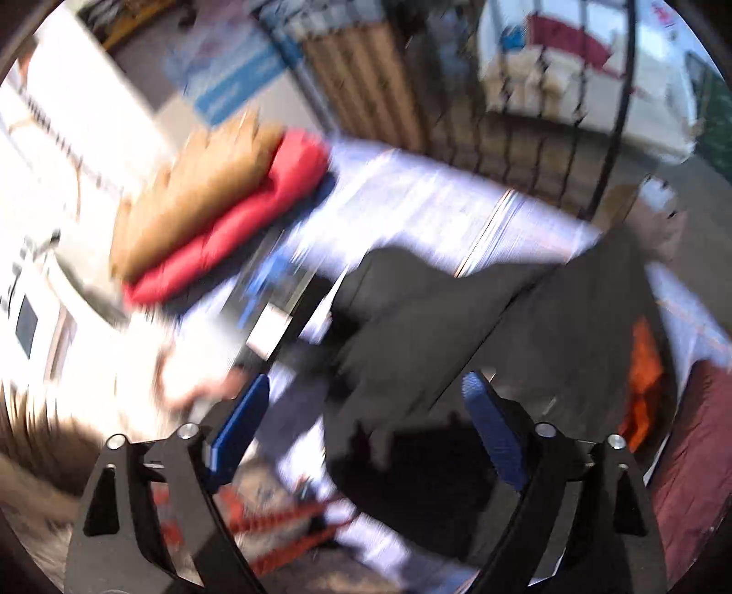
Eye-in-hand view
1. Give me the range from the camera to the spot at (297,479).
~0.410m.
2. Work out how far the spot at (246,179) is from the camera's viewpoint.
~0.558m.
3. Who's farther from the camera here, the spot at (549,230) or the spot at (159,289)?
The spot at (159,289).
4. I want to know how far the spot at (280,163) is from the camera.
~0.581m.
5. From where this photo was taken, how far away is the spot at (228,227)?
~0.579m.
